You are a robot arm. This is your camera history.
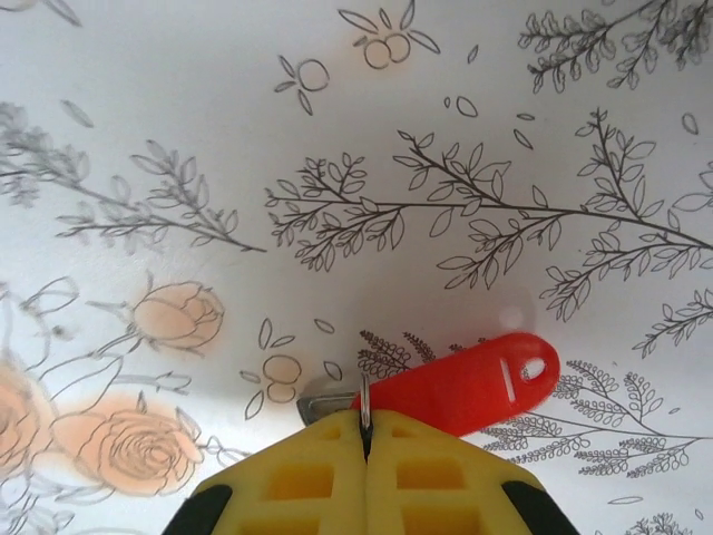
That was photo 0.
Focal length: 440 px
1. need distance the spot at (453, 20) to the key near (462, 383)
7.8 centimeters
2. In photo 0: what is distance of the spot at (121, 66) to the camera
7.8 centimeters
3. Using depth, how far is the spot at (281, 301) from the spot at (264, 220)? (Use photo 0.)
1.9 centimeters
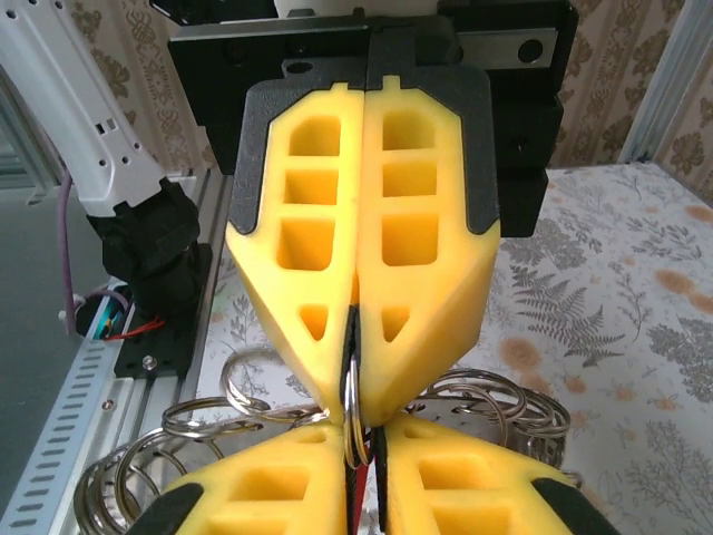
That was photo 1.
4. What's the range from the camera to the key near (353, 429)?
7.4 centimeters
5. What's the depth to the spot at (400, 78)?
9.3 centimeters
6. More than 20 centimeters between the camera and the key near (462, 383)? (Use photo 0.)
no
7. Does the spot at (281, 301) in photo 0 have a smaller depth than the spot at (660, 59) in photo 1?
yes
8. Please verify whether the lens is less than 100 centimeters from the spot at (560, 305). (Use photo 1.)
yes
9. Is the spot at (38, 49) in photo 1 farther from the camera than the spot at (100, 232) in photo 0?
yes
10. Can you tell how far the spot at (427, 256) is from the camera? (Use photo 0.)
9.7 centimeters
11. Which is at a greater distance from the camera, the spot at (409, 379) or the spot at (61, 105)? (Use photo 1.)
the spot at (61, 105)
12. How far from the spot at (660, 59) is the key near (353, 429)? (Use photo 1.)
88.2 centimeters
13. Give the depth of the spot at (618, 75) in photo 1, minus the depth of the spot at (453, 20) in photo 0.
63.4 centimeters
